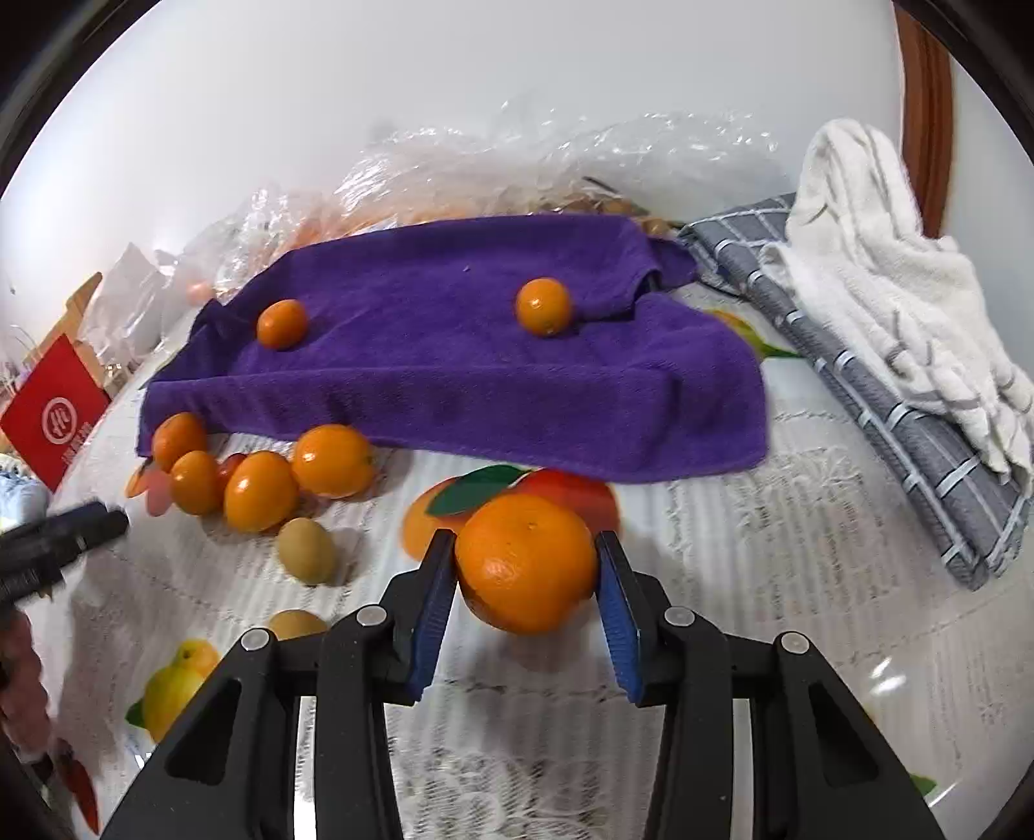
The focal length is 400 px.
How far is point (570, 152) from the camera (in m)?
0.270
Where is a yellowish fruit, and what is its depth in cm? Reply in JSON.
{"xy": [307, 552], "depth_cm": 12.4}
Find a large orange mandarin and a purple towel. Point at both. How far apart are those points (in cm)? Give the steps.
Large orange mandarin: at (525, 555), depth ≈ 9.6 cm
Purple towel: at (414, 351), depth ≈ 21.9 cm
Offset across the image ≈ 10.2 cm
Depth offset = 21.9 - 9.6 = 12.3 cm
Distance = sqrt(offset across the image^2 + depth offset^2) = sqrt(10.2^2 + 12.3^2) = 16.0 cm
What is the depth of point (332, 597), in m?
0.129
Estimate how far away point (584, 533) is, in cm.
10.6
